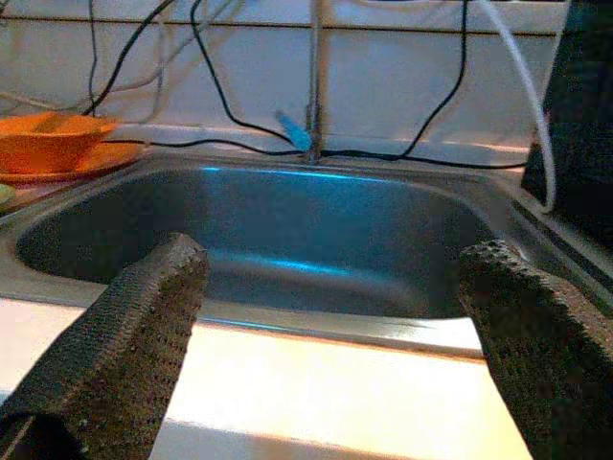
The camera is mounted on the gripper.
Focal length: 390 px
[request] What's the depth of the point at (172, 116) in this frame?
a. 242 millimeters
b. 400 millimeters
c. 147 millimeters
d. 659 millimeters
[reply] d. 659 millimeters
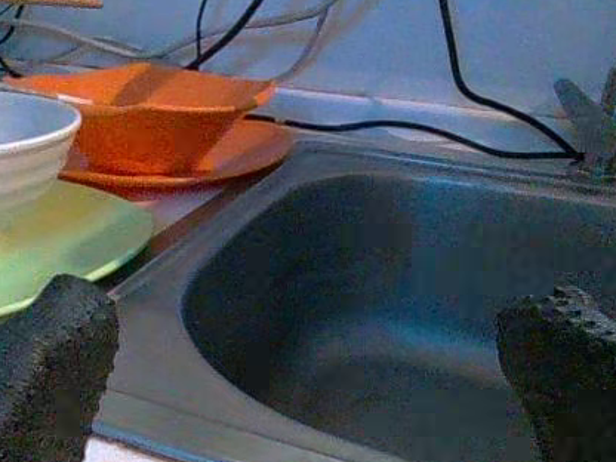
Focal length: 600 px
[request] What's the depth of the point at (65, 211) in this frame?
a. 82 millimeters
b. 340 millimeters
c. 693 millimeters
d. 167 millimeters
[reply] b. 340 millimeters
